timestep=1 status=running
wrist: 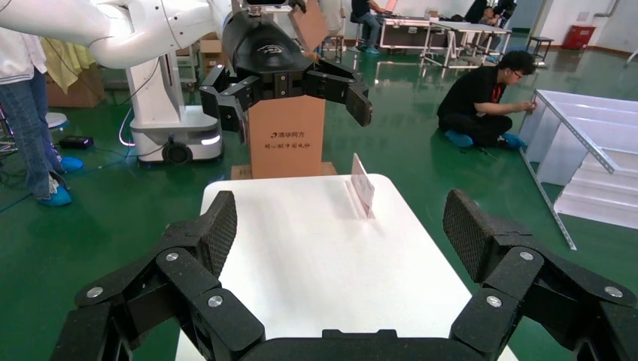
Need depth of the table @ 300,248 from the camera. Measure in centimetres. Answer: 72.3 cm
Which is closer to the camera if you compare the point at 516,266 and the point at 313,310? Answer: the point at 516,266
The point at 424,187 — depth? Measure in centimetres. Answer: 235.9 cm
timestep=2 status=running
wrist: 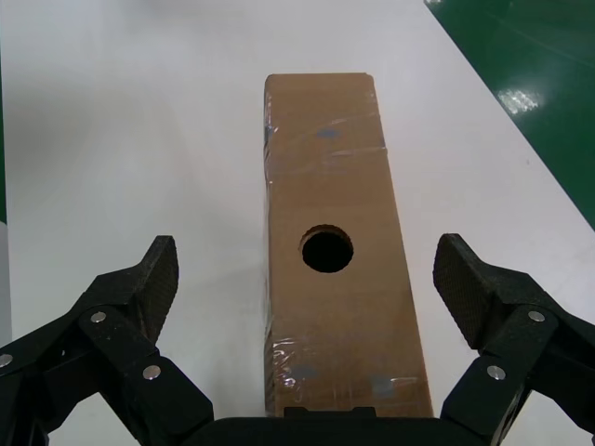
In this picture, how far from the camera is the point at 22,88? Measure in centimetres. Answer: 45.0 cm
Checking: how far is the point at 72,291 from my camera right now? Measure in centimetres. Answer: 35.1 cm
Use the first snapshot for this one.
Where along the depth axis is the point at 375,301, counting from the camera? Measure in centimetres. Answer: 60.4 cm
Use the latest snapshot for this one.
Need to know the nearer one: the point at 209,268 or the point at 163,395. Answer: the point at 163,395
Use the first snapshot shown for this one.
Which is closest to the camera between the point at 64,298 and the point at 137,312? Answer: the point at 137,312
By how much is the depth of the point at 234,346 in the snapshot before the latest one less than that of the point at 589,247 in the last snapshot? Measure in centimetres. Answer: 30.2 cm
